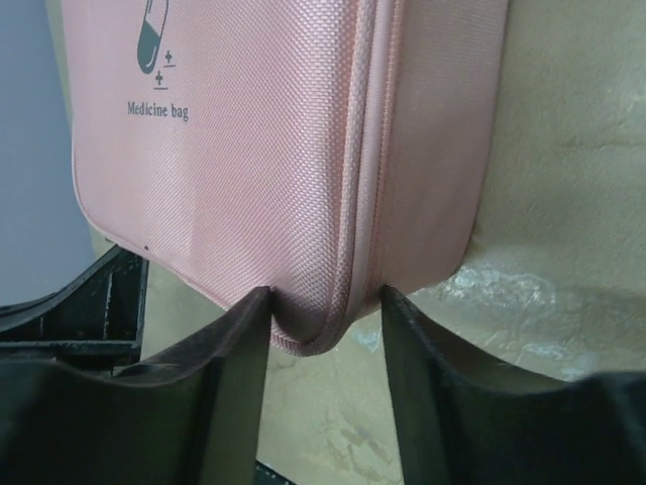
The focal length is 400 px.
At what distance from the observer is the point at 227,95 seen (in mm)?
141

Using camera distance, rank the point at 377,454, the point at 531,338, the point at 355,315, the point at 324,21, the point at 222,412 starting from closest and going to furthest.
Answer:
the point at 222,412 → the point at 324,21 → the point at 355,315 → the point at 531,338 → the point at 377,454

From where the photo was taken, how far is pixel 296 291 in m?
0.131

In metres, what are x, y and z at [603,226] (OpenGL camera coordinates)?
(0.103, 0.008, -0.149)

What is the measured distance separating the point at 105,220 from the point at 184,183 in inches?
4.35

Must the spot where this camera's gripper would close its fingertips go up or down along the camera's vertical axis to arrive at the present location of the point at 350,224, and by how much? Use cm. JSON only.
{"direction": "up", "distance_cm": 2.5}

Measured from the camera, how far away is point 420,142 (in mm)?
129

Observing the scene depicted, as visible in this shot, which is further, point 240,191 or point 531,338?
point 531,338

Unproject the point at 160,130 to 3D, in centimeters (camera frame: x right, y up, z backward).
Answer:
(-7.7, 5.3, -17.9)

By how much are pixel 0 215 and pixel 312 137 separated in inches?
26.85

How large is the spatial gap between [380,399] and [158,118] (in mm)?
198

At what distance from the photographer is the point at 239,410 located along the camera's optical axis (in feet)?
0.312

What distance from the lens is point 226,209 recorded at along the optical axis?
0.493ft

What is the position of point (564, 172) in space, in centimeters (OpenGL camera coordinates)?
(9.2, 3.0, -15.4)

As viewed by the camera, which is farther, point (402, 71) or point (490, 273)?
point (490, 273)

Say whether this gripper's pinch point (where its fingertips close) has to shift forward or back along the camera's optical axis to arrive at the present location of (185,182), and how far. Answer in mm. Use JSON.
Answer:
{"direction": "forward", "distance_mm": 20}

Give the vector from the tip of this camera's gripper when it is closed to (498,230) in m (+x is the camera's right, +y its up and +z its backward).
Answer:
(0.076, 0.026, -0.027)

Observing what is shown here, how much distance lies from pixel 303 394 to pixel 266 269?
19.1 cm

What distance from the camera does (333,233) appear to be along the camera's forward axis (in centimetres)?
12.1

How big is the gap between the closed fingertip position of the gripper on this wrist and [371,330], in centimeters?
9.9

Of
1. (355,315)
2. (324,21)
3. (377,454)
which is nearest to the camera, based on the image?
(324,21)

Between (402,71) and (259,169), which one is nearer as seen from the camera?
(402,71)

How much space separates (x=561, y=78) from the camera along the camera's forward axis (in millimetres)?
150

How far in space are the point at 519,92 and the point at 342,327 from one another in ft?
0.395

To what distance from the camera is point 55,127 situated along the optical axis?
637 millimetres

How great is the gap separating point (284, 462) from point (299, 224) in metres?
0.285

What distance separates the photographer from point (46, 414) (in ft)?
0.119
